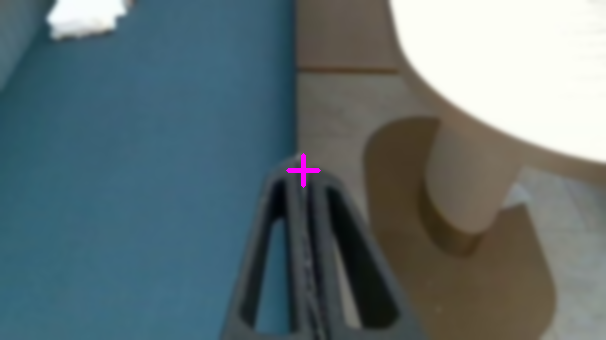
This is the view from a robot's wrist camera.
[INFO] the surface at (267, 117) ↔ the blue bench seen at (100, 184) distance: 27.7 cm
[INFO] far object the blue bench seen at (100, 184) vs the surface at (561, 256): The surface at (561, 256)
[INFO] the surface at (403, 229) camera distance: 128.2 cm
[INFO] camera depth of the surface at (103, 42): 96.2 cm
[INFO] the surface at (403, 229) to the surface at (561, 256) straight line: 38.3 cm
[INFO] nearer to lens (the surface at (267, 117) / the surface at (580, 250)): The surface at (267, 117)
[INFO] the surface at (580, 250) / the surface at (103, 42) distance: 119.5 cm
